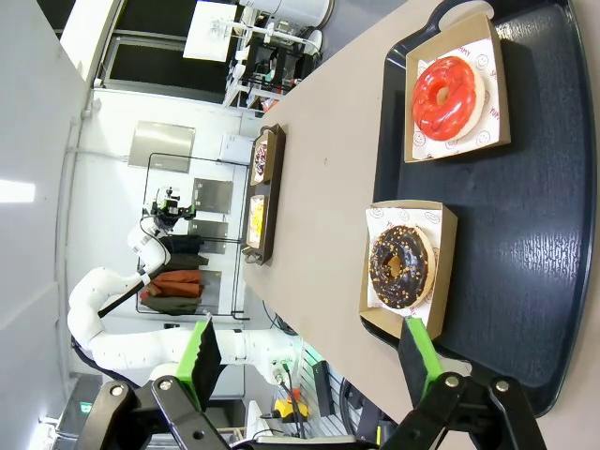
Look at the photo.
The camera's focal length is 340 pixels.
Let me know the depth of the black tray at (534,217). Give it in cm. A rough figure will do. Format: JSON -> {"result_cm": 24}
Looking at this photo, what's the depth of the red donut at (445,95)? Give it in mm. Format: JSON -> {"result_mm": 310}
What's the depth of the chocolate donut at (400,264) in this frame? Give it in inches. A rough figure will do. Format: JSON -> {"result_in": 14}
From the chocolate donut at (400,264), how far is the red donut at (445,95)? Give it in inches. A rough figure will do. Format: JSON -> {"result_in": 7}
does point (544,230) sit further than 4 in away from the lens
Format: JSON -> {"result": true}
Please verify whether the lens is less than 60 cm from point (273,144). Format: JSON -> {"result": false}
